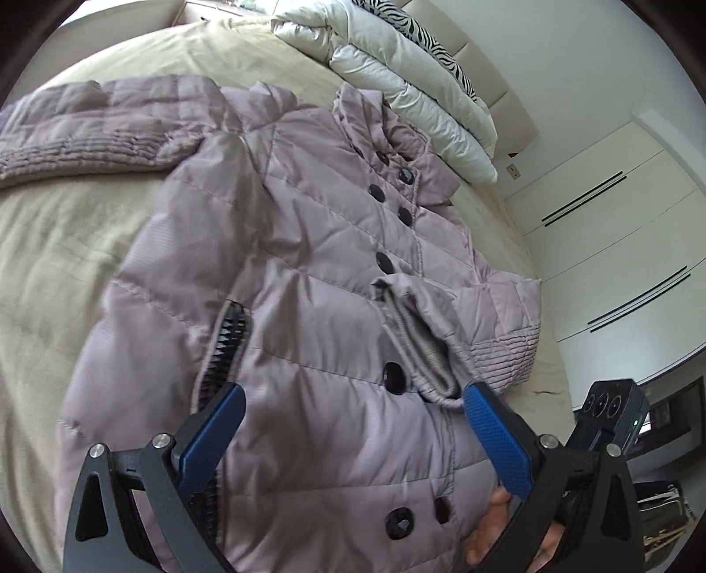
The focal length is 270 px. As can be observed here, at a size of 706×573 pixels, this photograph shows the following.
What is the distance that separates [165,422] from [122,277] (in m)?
0.073

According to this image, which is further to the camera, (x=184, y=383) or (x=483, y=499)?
(x=483, y=499)

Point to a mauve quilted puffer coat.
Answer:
(308,264)

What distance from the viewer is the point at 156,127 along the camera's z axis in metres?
0.135

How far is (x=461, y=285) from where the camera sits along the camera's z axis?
1.187 ft

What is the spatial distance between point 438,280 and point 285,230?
0.216 metres

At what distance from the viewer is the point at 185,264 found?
0.117m

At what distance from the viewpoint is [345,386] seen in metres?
0.169

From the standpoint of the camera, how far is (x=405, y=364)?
0.215 metres

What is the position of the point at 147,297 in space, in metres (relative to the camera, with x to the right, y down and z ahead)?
(-0.098, -0.003, 0.101)

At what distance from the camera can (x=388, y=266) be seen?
0.264m

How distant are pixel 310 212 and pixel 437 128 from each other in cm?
75.8

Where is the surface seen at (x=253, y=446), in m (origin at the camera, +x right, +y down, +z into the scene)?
(-0.048, 0.068, 0.110)

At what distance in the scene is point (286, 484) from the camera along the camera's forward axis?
11.5cm

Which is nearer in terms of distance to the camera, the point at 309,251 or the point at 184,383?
the point at 184,383

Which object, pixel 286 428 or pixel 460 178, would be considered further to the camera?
pixel 460 178

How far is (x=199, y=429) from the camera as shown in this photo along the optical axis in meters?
0.070

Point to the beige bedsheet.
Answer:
(66, 264)

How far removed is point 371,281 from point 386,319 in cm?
3.6
